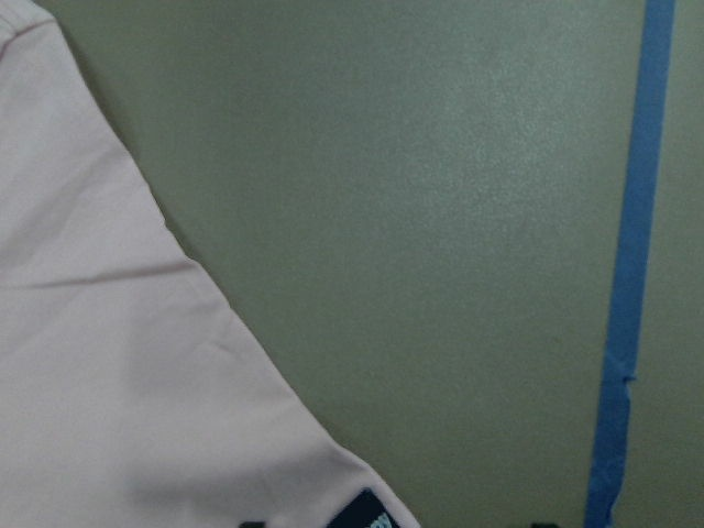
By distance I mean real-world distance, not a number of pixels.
From point x=128, y=409, how far is point x=239, y=289? Roughly is fine. Write numbers in words.

Fifty-one millimetres.

Estimate the true distance between point x=380, y=451 and point x=11, y=191. Roughly is fine. Write numbers in words.

One hundred fifty-two millimetres.

I'm checking: point x=380, y=451 further than 80 millimetres from the camera? Answer yes or no.

Yes.

Has point x=325, y=69 got more than 300 millimetres of space between it and the camera? Answer yes or no.

No.

How far is point x=443, y=238 from point x=325, y=69? Roughly is fine. Write numbers in words.

Seventy-three millimetres.

Checking: how far is point x=239, y=289 from my camera right now? Roughly is fine. Write numbers in words.

One hundred sixty-seven millimetres.

Is point x=443, y=238 less than 70 millimetres away from where the picture was taken? Answer yes or no.

No.

Tell me if point x=128, y=409 is beyond 300 millimetres from the camera. Answer yes or no.

No.

